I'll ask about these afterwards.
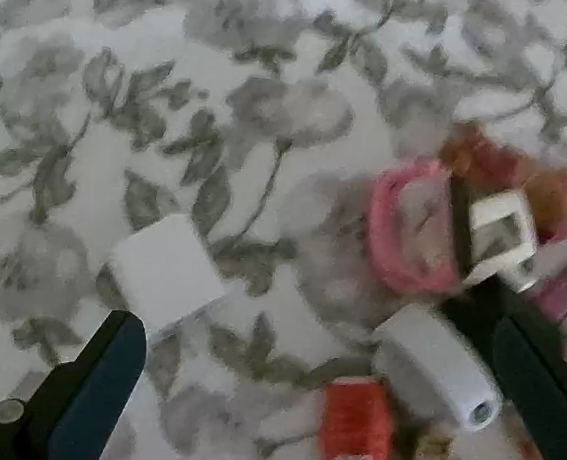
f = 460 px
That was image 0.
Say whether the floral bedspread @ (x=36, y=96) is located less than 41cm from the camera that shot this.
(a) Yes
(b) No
(a) Yes
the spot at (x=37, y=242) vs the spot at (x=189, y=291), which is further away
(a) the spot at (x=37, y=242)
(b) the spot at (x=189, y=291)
(a) the spot at (x=37, y=242)
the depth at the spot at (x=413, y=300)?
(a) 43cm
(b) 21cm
(b) 21cm
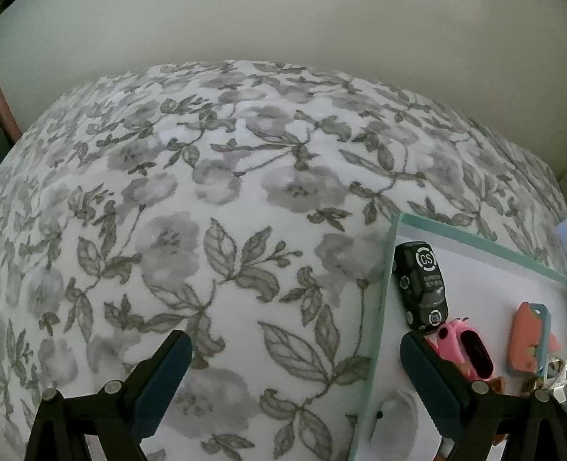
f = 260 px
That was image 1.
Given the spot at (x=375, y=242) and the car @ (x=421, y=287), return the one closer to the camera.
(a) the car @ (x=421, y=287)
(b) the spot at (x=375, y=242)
(a) the car @ (x=421, y=287)
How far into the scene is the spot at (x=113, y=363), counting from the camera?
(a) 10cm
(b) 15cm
(b) 15cm
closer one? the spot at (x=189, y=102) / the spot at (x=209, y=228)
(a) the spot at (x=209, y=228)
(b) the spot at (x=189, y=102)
(a) the spot at (x=209, y=228)
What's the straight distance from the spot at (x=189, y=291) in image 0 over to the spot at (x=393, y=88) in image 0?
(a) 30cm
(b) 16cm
(b) 16cm
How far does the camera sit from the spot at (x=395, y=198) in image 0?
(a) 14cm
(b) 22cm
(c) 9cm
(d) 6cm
(b) 22cm
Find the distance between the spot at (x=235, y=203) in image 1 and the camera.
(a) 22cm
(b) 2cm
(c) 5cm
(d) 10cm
(a) 22cm
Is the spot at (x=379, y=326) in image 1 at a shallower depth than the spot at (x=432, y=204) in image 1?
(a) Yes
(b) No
(a) Yes
